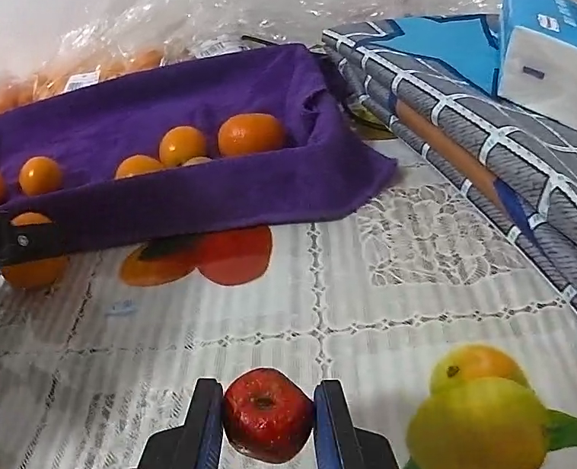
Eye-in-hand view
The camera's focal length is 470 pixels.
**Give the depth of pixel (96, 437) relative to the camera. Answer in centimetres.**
16.4

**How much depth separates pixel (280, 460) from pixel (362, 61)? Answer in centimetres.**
20.7

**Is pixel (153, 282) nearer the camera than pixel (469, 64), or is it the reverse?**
pixel (153, 282)

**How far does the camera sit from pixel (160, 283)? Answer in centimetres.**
23.3

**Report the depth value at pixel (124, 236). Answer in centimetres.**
25.6

